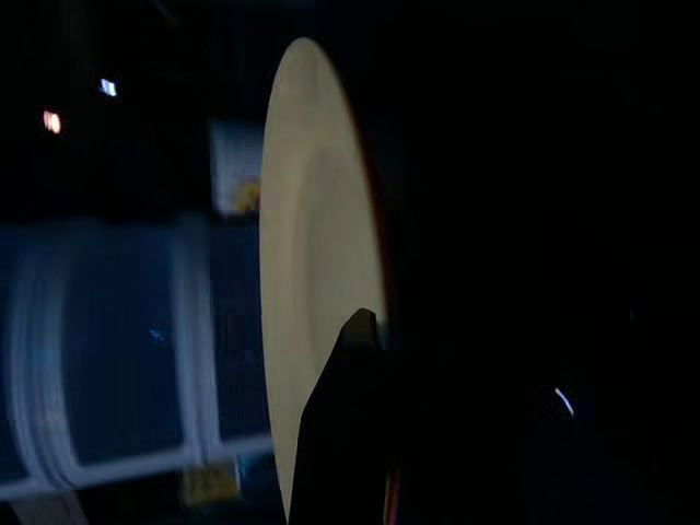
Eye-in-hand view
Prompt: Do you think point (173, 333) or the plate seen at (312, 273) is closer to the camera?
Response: The plate seen at (312, 273).

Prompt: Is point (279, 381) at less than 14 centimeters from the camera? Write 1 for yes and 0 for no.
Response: 0

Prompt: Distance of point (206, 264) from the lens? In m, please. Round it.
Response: 0.36 meters.

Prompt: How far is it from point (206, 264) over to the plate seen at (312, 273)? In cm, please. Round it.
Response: 18 centimeters.

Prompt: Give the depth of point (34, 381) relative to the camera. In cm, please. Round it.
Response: 31 centimeters.

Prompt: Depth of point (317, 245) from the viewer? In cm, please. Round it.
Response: 21 centimeters.

